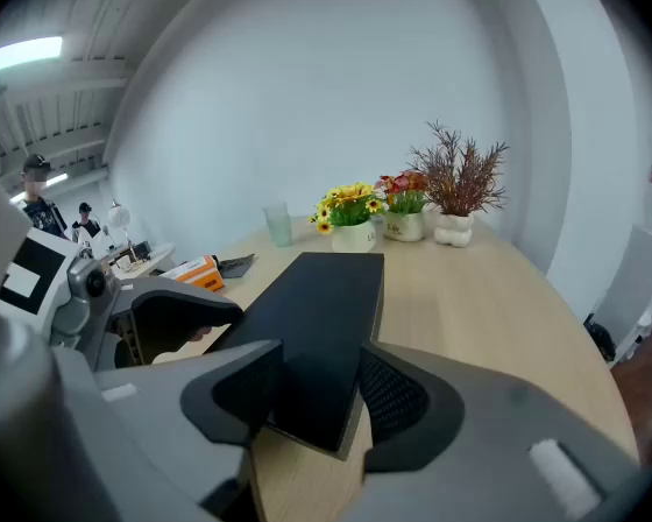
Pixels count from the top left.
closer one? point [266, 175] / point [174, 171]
point [266, 175]

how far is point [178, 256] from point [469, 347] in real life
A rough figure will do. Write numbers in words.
two hundred fifty-two centimetres

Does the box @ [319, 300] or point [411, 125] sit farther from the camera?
point [411, 125]

